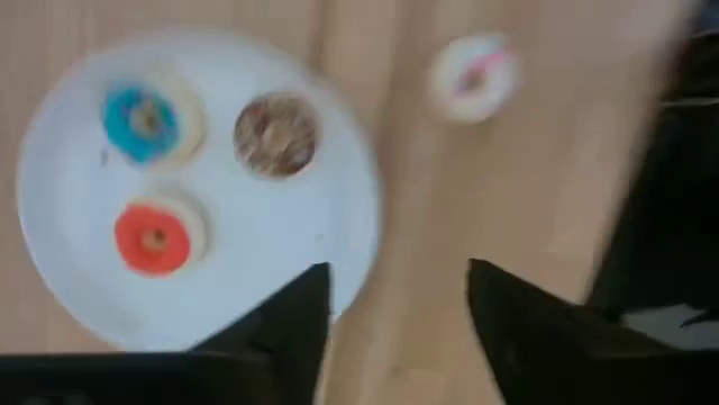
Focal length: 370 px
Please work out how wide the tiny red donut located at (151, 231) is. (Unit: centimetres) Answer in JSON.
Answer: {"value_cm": 4.0}
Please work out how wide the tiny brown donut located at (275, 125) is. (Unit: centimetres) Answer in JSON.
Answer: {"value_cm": 4.8}
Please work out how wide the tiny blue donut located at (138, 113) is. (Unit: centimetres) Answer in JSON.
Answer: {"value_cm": 3.7}
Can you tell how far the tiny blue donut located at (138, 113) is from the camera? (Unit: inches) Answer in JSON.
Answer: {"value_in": 7.5}
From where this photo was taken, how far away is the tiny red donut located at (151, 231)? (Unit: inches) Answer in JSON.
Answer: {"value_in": 8.1}
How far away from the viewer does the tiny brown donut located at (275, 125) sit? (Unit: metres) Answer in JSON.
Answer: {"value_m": 0.205}
